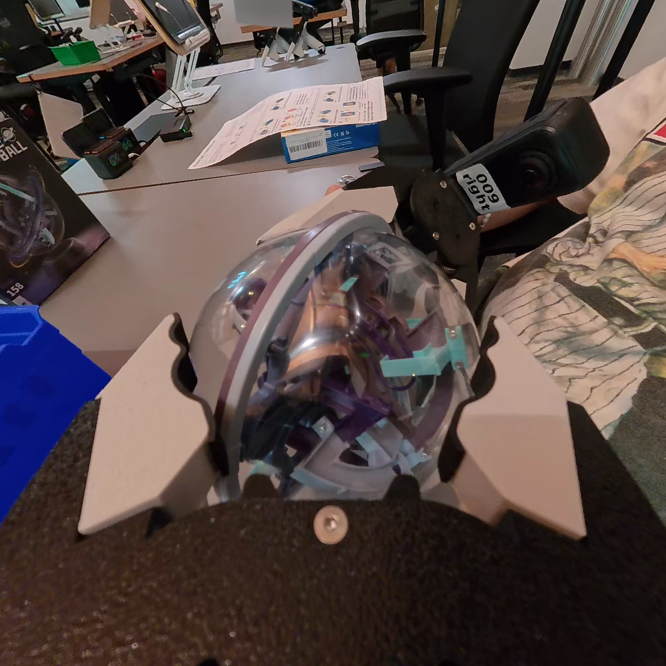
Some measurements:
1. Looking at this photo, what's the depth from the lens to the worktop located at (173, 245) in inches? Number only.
16.8
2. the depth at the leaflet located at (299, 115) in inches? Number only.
22.9
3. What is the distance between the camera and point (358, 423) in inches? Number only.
4.3
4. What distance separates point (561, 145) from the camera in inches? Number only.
5.6
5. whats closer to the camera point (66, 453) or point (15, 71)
point (66, 453)
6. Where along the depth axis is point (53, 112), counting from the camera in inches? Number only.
88.6
